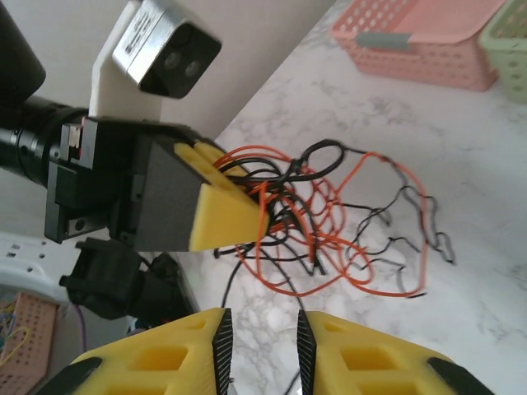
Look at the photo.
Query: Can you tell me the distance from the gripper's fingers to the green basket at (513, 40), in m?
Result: Around 0.294 m
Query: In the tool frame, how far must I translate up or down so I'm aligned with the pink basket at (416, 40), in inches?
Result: Up by 3.0 in
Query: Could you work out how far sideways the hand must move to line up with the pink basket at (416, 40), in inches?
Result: Right by 5.9 in
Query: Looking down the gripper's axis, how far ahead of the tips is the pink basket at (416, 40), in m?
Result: Around 0.292 m
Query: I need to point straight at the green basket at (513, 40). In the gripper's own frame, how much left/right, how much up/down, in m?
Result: Right by 0.190 m, then up by 0.075 m
